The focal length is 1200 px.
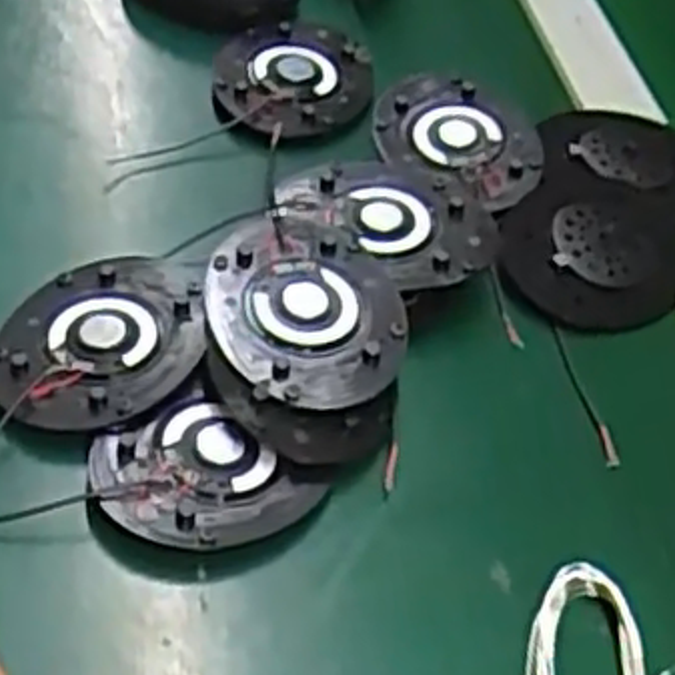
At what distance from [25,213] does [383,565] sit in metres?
0.195

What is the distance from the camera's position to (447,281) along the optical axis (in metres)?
0.445

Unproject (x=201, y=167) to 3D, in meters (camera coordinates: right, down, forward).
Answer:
(-0.055, -0.069, 0.485)

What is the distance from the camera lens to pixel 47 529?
379 mm

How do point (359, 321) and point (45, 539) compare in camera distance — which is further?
point (359, 321)

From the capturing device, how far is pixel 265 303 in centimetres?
41.9

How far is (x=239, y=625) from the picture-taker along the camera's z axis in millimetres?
365

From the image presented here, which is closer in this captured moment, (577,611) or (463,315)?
(577,611)

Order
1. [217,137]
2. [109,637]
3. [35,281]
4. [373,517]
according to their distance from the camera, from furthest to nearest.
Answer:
[217,137] → [35,281] → [373,517] → [109,637]

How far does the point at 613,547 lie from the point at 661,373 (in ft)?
0.261

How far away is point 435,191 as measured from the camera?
1.553 feet

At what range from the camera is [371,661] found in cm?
36.5

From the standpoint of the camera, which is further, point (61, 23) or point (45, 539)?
point (61, 23)

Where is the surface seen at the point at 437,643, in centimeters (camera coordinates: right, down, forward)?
(3.0, 9.2, 37.3)

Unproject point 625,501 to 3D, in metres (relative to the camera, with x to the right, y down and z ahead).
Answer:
(0.099, 0.056, 0.427)

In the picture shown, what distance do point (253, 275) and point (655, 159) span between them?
20.5 centimetres

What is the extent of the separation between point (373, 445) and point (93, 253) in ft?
0.422

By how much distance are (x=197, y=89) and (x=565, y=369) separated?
0.642 feet

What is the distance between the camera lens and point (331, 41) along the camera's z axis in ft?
1.772

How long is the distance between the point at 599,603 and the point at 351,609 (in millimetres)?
78

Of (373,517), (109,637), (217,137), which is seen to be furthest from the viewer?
(217,137)

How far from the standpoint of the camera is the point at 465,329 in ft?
1.464

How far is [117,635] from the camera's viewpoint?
0.354m
